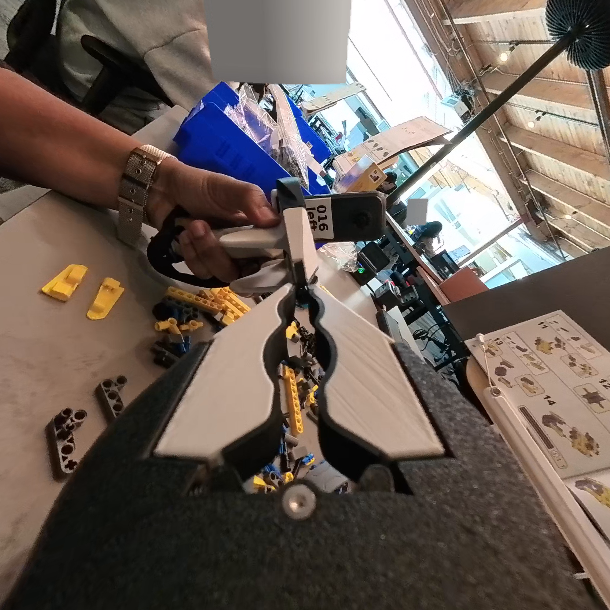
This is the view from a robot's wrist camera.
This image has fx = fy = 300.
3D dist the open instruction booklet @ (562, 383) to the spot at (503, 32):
235 in
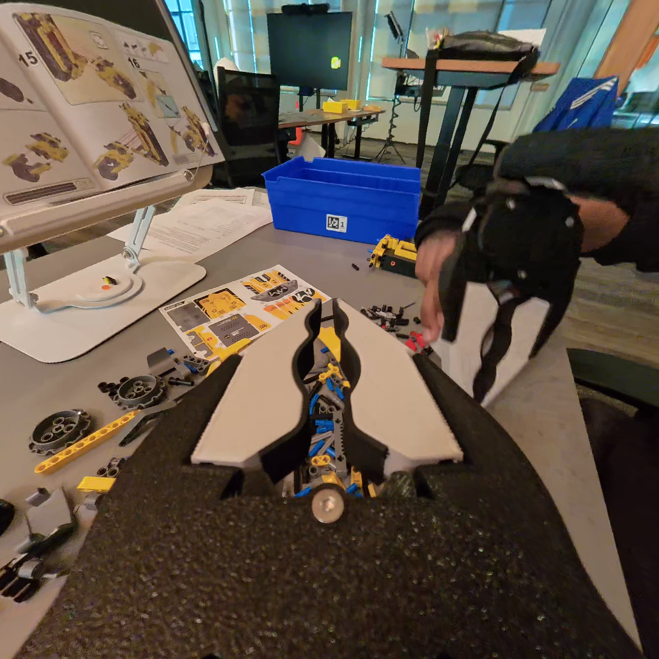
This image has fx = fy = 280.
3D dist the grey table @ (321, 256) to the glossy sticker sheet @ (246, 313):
8 in
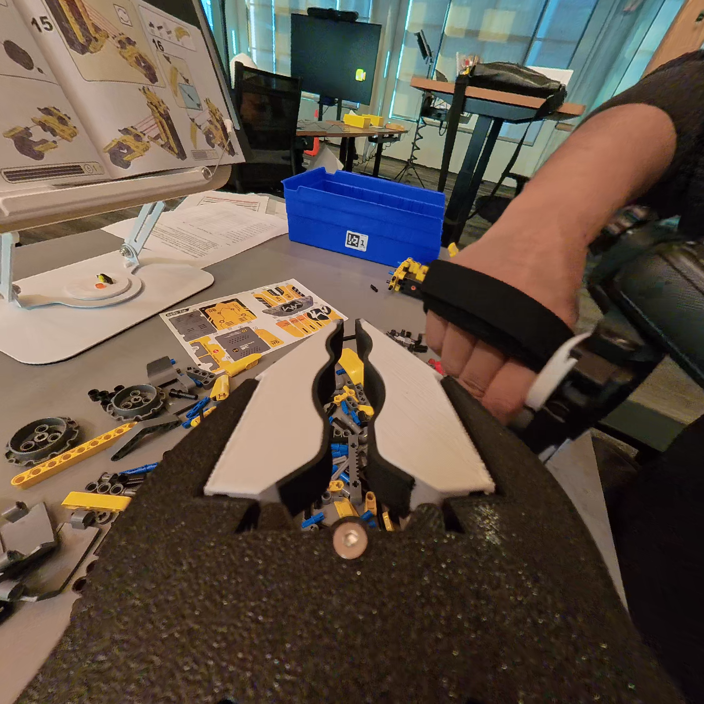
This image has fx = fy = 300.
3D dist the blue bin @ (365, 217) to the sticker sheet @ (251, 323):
11 in
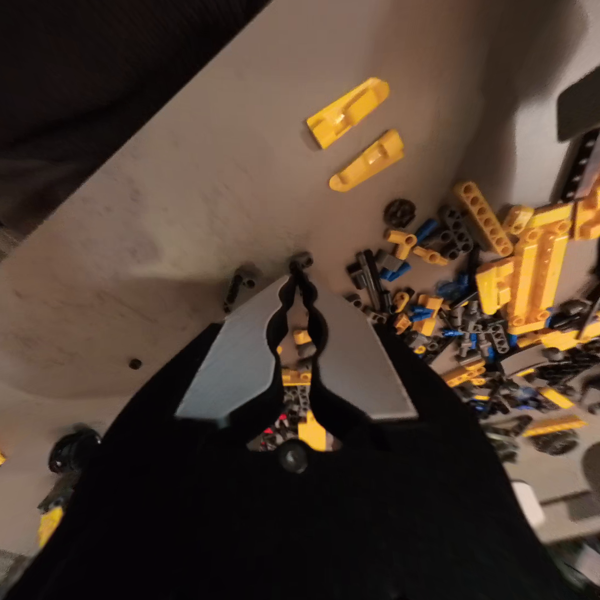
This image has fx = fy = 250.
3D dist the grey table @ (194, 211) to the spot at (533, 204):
8 in
